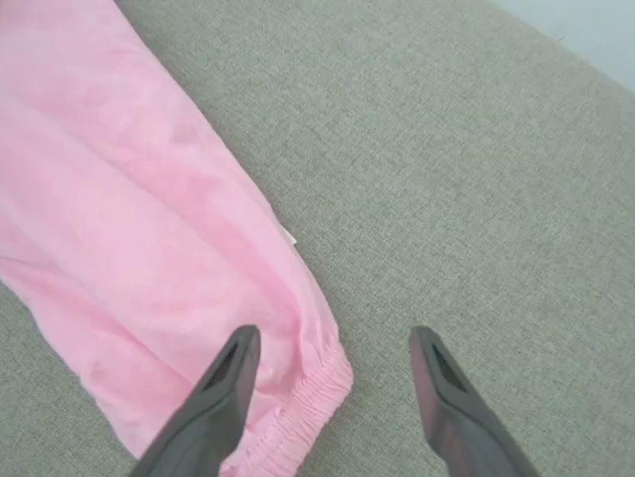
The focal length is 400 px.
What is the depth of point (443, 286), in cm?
20.8
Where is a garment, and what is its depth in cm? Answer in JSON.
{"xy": [29, 117], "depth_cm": 20.3}
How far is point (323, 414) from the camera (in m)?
0.175
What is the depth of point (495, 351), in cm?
20.1
